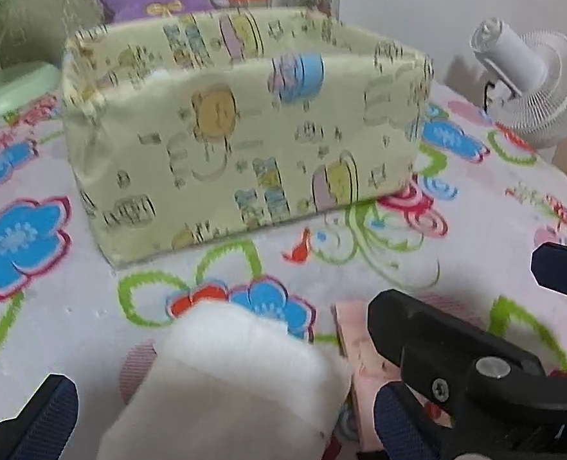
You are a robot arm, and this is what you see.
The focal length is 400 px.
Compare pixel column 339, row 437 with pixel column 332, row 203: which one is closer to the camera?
Pixel column 339, row 437
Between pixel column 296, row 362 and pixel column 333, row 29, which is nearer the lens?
Pixel column 296, row 362
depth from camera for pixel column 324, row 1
About 47.9 cm
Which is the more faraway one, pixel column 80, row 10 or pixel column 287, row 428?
Pixel column 80, row 10
